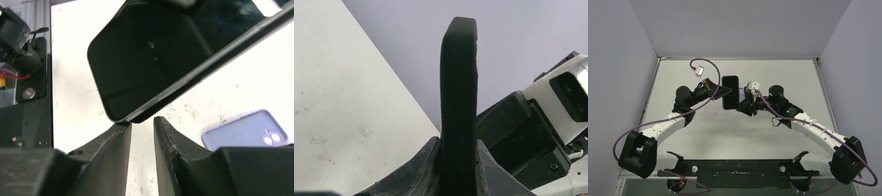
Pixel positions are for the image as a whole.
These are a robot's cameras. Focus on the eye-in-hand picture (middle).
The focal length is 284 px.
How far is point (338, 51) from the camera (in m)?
0.585
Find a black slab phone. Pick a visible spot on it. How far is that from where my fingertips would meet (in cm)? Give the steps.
Where the fingertips would meet: pixel (458, 144), depth ~ 14.9 cm
Black slab phone: pixel (459, 82), depth ~ 8.2 cm
Forward = object depth - fingertip depth = 8.2 - 14.9 = -6.7 cm
Right of the fingertips ~ 0.2 cm
Down from the fingertips ~ -2.5 cm
Distance = sqrt(forward**2 + right**2 + down**2) = sqrt((-6.7)**2 + 0.2**2 + (-2.5)**2) = 7.2 cm
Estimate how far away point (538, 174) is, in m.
0.227
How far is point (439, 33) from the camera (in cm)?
75.1
